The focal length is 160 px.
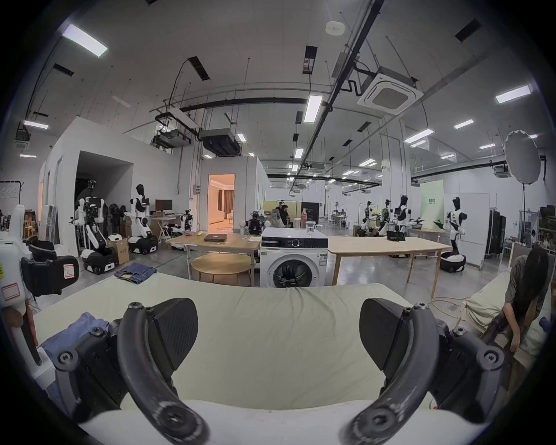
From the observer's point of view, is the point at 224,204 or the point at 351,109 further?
the point at 224,204

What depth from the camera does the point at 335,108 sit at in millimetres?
5192

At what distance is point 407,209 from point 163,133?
7593 millimetres

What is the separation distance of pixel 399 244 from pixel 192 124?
5.393m

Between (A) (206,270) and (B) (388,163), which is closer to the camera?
(A) (206,270)

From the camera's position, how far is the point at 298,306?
803mm

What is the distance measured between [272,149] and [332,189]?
12.499 ft

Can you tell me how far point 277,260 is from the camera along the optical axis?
1.397 m

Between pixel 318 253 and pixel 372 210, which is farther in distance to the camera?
pixel 372 210

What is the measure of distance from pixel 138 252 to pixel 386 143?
890.7 cm

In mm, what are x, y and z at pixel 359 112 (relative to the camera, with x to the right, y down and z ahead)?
(3327, -4481, 5213)

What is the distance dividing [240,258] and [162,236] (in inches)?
135.32

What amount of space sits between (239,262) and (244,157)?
17.784 ft

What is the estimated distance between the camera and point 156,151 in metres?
4.355

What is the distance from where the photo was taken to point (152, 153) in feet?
13.738

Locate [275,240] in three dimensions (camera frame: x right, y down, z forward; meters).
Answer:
(-0.021, 0.148, 1.378)

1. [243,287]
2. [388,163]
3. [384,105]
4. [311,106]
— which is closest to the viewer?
[243,287]

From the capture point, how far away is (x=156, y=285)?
0.830m

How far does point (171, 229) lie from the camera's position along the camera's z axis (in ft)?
11.516

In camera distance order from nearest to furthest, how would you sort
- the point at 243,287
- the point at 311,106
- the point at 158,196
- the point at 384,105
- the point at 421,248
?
the point at 243,287 < the point at 421,248 < the point at 384,105 < the point at 311,106 < the point at 158,196

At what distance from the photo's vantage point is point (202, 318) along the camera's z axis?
632mm

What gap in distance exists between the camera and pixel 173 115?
119.17 inches

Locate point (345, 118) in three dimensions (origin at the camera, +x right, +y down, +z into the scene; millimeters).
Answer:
(2923, -4521, 5880)
